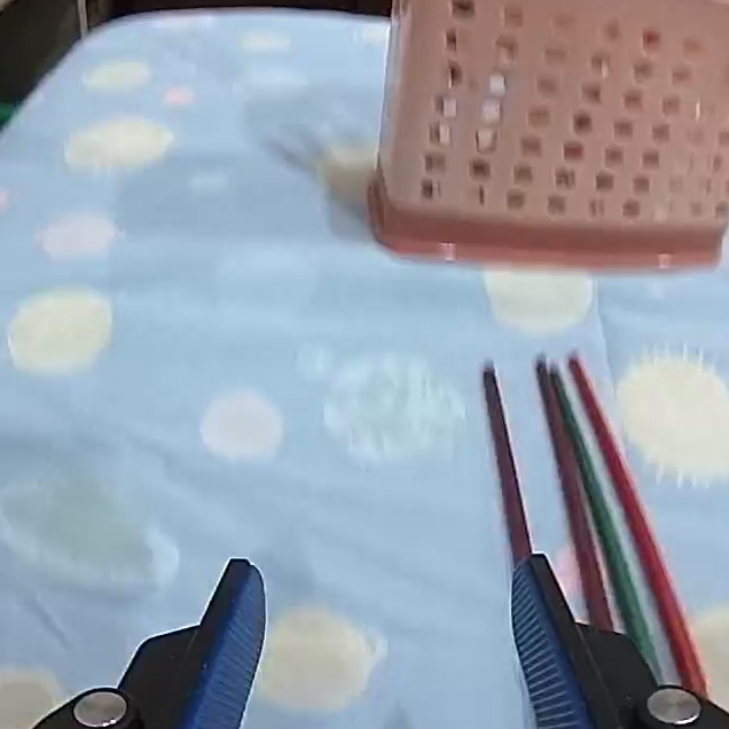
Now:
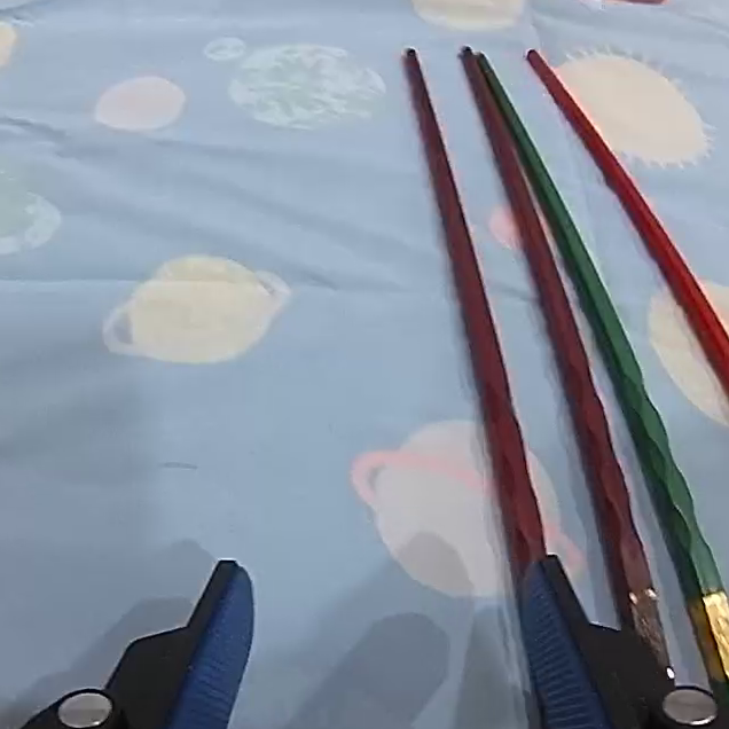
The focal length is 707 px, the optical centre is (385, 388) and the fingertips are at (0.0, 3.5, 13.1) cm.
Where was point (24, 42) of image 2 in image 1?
[121, 328]
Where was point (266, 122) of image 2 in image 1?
[359, 457]
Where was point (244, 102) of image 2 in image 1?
[338, 431]
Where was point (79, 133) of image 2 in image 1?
[187, 456]
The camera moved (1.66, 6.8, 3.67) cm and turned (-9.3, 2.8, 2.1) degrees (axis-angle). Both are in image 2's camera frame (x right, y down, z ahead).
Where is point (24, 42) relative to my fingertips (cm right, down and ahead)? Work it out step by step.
Same point in image 1: (121, 328)
Lens distortion: too large to triangulate
Estimated depth ≈ 21.9 cm
Right of the camera ≈ -13.7 cm
Down from the camera ≈ -13.1 cm
Offset = (right, down, depth) - fingertips = (-13.7, -13.1, 21.9) - (0.0, 3.5, 13.1) = (-13.7, -16.6, 8.8) cm
Would closing now pinch that exact spot? no
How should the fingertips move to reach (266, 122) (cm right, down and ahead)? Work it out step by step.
Same point in image 1: (359, 457)
Lens distortion: too large to triangulate
Estimated depth ≈ 20.8 cm
Right of the camera ≈ -3.7 cm
Down from the camera ≈ -8.3 cm
Offset = (right, down, depth) - fingertips = (-3.7, -8.3, 20.8) - (0.0, 3.5, 13.1) = (-3.7, -11.8, 7.7) cm
Would closing now pinch that exact spot? no
